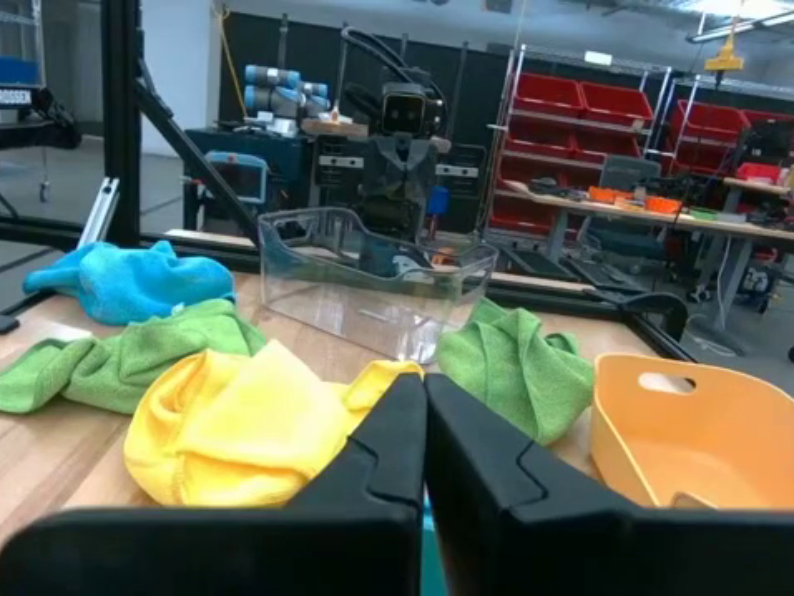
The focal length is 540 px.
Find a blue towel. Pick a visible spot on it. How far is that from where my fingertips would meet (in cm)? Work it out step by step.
Where the fingertips would meet: pixel (428, 392), depth ≈ 10.9 cm
Blue towel: pixel (130, 283), depth ≈ 54.3 cm
Forward = object depth − fingertip depth = 54.3 − 10.9 = 43.4 cm
Right of the fingertips ≈ -26.0 cm
Down from the fingertips ≈ -3.6 cm
Straight-line distance = √(forward² + right² + down²) = √(43.4² + (-26.0)² + (-3.6)²) = 50.7 cm
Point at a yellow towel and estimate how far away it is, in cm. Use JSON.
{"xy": [241, 429], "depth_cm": 34.3}
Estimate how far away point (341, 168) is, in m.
0.591
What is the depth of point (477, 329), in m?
0.506
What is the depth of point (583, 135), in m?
3.983
